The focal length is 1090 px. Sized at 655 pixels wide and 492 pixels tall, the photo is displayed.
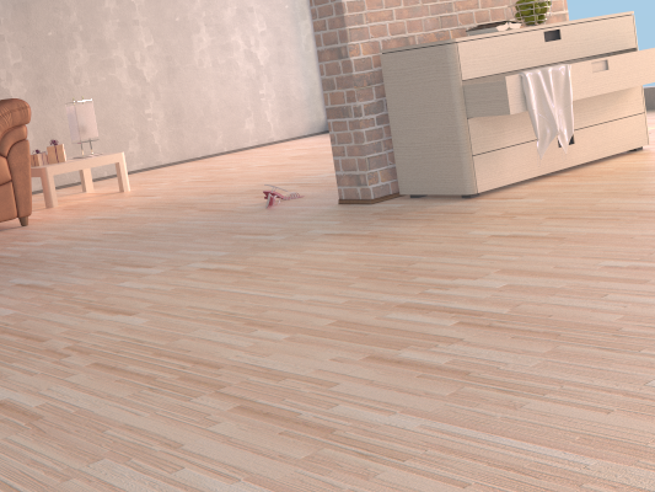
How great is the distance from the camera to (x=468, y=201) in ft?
13.6

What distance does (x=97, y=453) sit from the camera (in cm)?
190

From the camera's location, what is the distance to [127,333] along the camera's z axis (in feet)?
9.11

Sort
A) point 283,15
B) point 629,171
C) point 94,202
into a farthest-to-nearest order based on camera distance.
point 283,15 > point 94,202 > point 629,171

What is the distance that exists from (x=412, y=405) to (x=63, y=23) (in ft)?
20.2

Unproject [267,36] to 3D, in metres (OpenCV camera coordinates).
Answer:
(-0.48, -1.67, 8.57)

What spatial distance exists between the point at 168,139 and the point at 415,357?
19.9 ft

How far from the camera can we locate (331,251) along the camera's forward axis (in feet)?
11.5

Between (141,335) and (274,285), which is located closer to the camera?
(141,335)

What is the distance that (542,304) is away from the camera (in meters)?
2.47

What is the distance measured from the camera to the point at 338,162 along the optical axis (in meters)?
4.55

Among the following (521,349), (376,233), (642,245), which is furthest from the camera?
(376,233)

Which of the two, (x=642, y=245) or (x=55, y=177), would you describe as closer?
(x=642, y=245)

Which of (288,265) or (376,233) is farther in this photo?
(376,233)

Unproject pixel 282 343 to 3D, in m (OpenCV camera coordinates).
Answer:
(-0.10, 0.22, 2.46)

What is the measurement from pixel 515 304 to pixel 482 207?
4.85 feet

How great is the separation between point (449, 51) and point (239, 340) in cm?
192

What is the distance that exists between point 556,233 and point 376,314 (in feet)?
2.93

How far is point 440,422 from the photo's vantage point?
1.81 metres

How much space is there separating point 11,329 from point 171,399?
1063 mm

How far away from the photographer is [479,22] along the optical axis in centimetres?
481

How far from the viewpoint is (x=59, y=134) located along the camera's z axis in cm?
747

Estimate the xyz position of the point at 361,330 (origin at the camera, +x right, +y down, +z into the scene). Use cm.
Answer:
(8, 19, 247)
